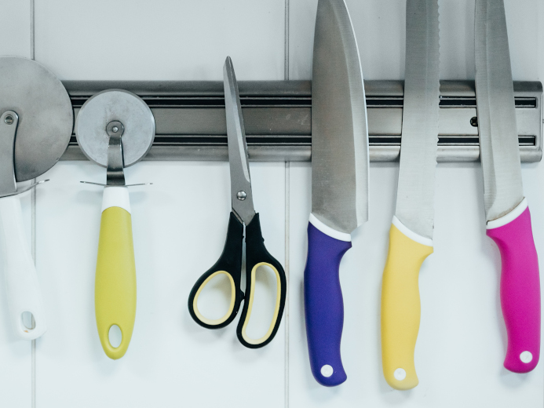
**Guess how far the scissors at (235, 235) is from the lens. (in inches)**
17

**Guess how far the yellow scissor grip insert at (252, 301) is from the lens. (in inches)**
16

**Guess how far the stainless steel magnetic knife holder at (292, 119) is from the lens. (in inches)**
17

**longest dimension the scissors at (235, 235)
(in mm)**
219

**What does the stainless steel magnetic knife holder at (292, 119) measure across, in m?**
0.06

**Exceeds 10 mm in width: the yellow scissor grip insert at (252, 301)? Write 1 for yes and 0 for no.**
1

